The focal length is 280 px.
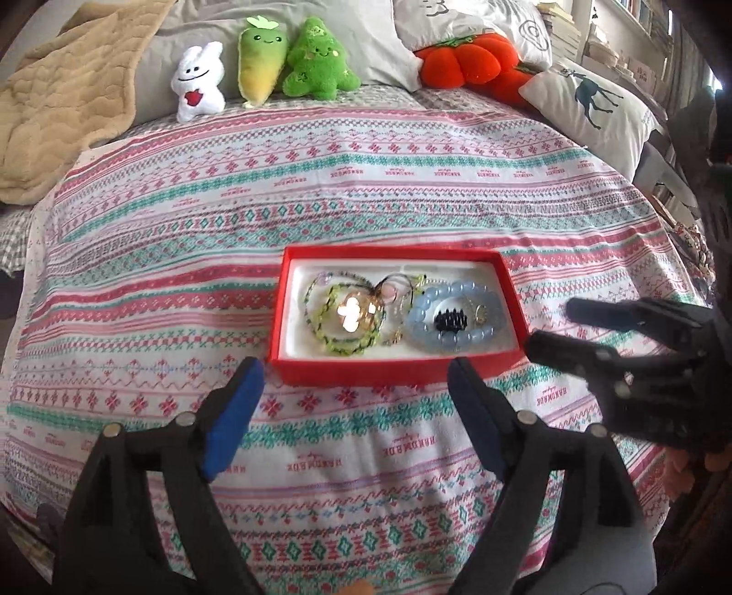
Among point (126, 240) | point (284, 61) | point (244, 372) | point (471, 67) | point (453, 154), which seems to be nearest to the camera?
point (244, 372)

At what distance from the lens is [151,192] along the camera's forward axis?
302mm

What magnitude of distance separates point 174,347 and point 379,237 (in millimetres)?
212

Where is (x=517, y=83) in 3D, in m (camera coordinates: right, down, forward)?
(0.457, -0.576, 0.529)

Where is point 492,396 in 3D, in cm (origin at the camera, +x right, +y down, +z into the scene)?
(4.8, 3.8, 8.5)

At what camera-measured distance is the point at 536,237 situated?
0.970 ft

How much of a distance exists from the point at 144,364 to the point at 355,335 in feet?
0.583

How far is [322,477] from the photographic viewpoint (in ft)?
0.538

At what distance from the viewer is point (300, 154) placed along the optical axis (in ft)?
1.120

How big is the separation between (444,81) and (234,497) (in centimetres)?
89.2

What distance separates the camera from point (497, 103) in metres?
0.599

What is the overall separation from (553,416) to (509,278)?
133 mm

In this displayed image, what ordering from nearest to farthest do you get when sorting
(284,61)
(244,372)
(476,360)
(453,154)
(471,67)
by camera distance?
(244,372) → (476,360) → (453,154) → (284,61) → (471,67)

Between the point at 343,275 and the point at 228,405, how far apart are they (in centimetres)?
14.6

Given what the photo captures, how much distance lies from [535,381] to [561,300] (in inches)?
4.30

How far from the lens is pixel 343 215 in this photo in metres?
0.279

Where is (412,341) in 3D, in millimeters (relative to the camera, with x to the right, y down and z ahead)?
(40, 36, 191)

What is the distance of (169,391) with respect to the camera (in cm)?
17.4

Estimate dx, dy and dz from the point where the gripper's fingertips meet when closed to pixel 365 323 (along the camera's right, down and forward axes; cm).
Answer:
(0.8, -1.1, 6.4)

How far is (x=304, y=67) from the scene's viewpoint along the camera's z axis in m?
0.430

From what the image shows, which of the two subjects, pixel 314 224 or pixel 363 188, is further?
pixel 363 188

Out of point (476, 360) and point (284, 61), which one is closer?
point (476, 360)

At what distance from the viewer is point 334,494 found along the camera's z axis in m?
0.156

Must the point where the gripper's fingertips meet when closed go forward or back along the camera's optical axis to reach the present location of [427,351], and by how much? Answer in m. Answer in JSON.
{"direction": "forward", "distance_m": 0.056}

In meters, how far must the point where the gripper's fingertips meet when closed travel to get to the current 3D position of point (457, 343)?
0.089

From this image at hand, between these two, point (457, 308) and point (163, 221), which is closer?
point (457, 308)

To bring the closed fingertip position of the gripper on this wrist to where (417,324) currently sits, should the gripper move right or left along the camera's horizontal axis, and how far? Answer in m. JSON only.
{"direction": "right", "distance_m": 0.044}
